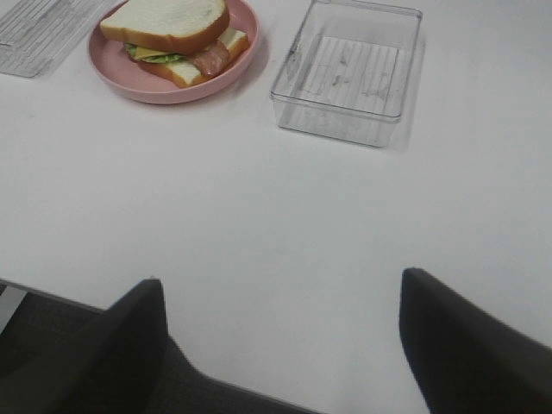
How far must the fingertips go to be at the bread at pixel (178, 26), in cm? about 42.8 cm
